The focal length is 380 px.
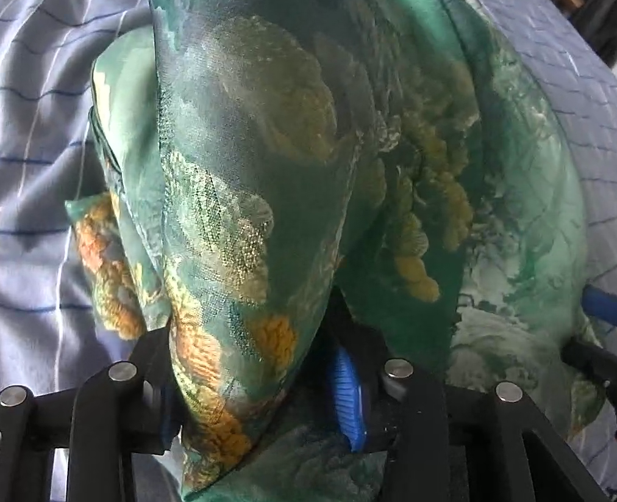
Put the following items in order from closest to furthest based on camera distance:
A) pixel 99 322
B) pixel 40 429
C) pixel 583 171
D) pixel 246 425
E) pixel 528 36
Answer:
pixel 40 429 < pixel 246 425 < pixel 99 322 < pixel 583 171 < pixel 528 36

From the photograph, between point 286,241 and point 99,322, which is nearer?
point 286,241

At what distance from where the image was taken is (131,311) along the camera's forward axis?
14.8 centimetres

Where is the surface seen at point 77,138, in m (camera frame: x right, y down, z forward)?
(-0.135, -0.064, 0.186)

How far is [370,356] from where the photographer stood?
88 millimetres

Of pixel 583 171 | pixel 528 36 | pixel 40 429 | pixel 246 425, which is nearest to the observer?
pixel 40 429

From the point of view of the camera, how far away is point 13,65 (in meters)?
0.18

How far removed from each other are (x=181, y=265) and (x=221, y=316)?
1.3 cm

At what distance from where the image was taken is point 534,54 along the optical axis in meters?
0.44

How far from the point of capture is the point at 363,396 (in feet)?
0.26

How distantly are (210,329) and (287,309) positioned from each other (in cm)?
1.6

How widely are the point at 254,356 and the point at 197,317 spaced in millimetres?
14

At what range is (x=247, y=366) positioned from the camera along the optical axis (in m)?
0.07

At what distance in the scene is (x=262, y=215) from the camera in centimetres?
6.9

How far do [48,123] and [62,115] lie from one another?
0.035 feet

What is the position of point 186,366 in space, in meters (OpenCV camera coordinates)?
(-0.026, 0.026, 0.077)

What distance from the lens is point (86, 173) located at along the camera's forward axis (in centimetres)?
18.3

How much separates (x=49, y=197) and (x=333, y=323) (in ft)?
0.56

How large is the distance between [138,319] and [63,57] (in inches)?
7.78

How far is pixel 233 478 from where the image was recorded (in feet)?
0.28

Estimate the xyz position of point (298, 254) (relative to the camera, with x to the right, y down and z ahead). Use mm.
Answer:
(-2, 1, 74)

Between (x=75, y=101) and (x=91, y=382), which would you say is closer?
(x=91, y=382)

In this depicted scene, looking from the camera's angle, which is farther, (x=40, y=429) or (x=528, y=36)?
(x=528, y=36)
